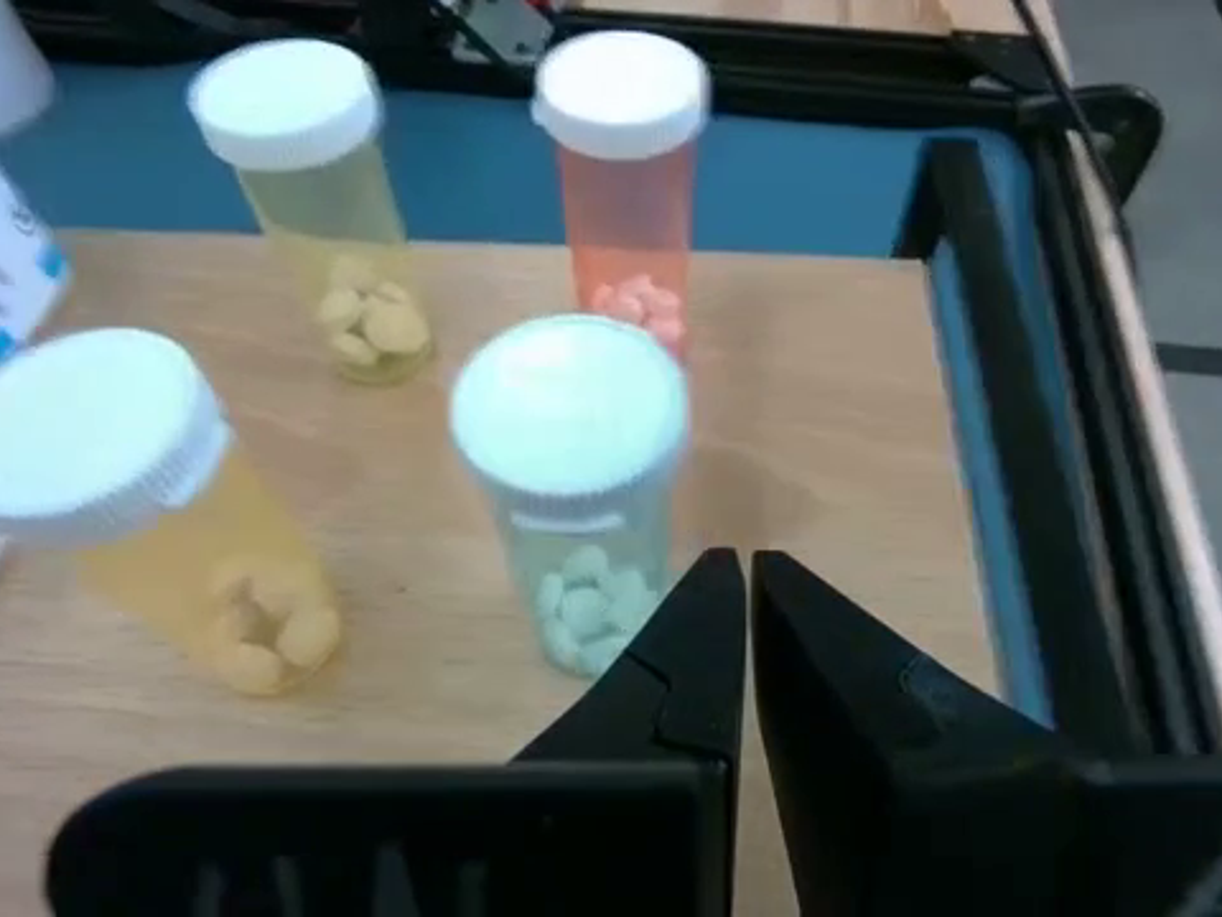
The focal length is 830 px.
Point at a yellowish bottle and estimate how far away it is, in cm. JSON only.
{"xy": [90, 457], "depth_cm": 9.1}
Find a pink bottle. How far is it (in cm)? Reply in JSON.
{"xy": [622, 85], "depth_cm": 13.0}
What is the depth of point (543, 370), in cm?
9.7
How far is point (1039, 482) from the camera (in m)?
0.124
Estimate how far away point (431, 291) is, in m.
0.191
